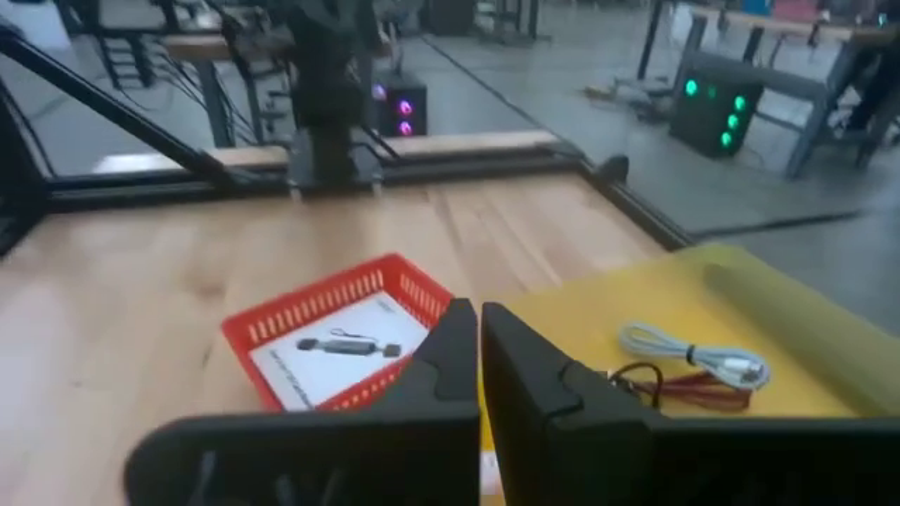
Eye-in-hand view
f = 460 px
to reach the white printed packet at (338, 349) do the jaws go right? Reply YES or NO.

NO

From the tips of the fingers, how far forward along the approach axis is the white printed packet at (338, 349)? Roughly is fine.

Approximately 20 cm

How much do I need to move up or down, in my own frame, to center the gripper on the white printed packet at (338, 349)? Roughly is fine.

Down 13 cm

